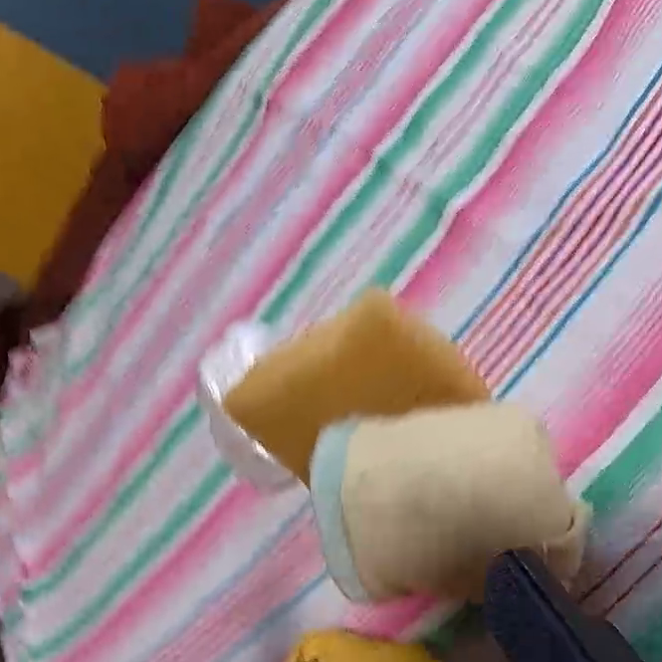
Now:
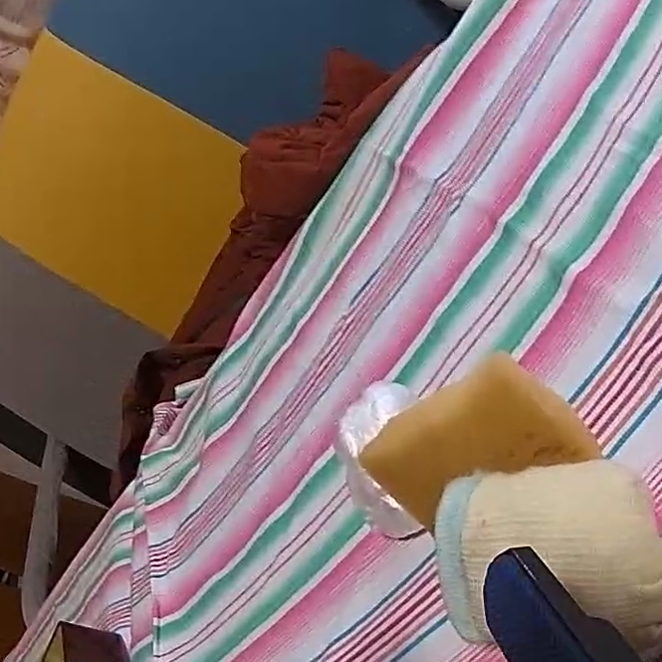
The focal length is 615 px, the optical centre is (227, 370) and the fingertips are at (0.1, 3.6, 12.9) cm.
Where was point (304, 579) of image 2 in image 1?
[171, 535]
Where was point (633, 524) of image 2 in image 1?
[533, 476]
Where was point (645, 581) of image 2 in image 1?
[551, 535]
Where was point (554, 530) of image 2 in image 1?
[448, 482]
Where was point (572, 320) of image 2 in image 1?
[454, 254]
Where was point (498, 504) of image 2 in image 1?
[381, 453]
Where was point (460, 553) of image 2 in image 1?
[340, 507]
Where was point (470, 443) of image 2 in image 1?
[345, 386]
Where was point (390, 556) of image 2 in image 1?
[260, 509]
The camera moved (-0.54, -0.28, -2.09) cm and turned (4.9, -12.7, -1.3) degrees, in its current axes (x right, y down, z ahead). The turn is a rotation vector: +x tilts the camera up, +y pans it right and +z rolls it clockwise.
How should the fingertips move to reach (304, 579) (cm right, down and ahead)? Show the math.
Same point in image 1: (171, 535)
Lens distortion: too large to triangulate
Depth by eye ≈ 32.1 cm
Right of the camera ≈ 4.2 cm
Down from the camera ≈ 11.5 cm
Offset = (right, down, depth) - fingertips = (4.2, 11.5, 32.1) - (0.1, 3.6, 12.9) = (4.1, 7.9, 19.2) cm
Is that point where the fingertips would close? no
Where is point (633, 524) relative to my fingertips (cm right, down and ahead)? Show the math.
Same point in image 1: (533, 476)
Lens distortion: too large to triangulate
Depth by eye ≈ 13.4 cm
Right of the camera ≈ 10.8 cm
Down from the camera ≈ 4.1 cm
Offset = (right, down, depth) - fingertips = (10.8, 4.1, 13.4) - (0.1, 3.6, 12.9) = (10.7, 0.5, 0.5) cm
Is that point where the fingertips would close? no
